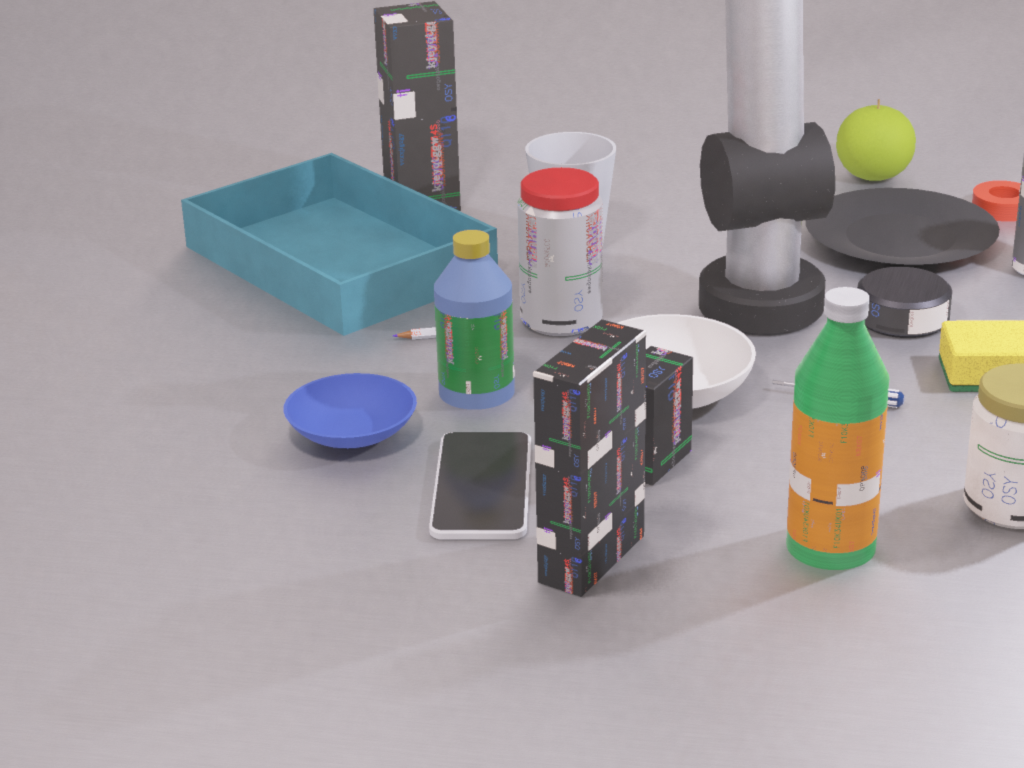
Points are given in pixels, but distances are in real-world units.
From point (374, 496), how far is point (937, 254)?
66.8 centimetres

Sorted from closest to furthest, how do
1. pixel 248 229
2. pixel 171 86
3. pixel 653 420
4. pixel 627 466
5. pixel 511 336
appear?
pixel 627 466 → pixel 653 420 → pixel 511 336 → pixel 248 229 → pixel 171 86

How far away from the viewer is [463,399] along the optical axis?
161.3 centimetres

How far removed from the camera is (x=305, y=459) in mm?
1549

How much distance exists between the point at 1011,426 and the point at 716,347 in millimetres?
336

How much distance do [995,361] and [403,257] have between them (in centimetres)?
59.6

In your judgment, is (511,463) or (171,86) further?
(171,86)

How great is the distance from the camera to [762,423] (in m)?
1.58

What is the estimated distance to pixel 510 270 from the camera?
1.86 meters

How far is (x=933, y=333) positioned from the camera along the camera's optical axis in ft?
5.63

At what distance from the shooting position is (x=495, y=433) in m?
1.56

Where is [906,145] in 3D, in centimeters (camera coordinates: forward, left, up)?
(199.7, -41.4, 25.0)

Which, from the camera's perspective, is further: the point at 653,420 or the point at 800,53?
the point at 800,53

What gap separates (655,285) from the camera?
1.82 meters

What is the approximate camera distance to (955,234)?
189.9cm

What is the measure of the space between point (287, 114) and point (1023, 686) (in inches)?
50.29

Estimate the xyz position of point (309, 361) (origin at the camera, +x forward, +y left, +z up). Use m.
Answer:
(1.700, 0.181, 0.020)
